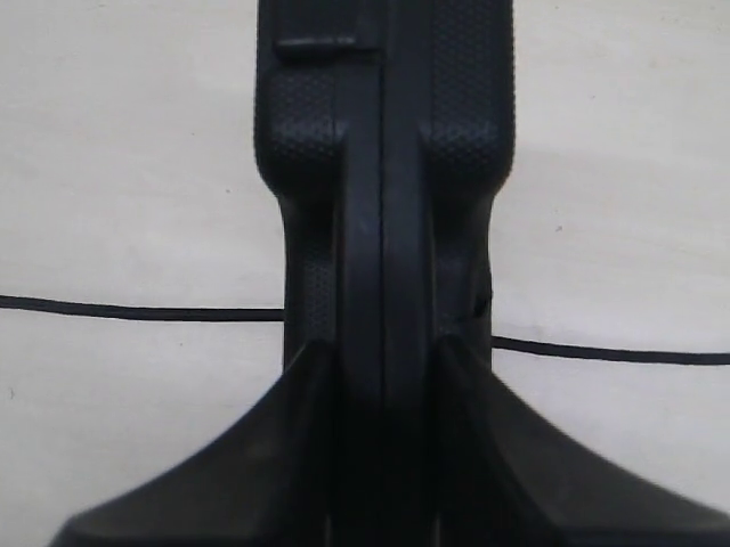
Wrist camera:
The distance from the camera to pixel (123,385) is 333 mm.
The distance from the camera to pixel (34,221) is 353 mm.
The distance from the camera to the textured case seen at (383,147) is 106 mm.
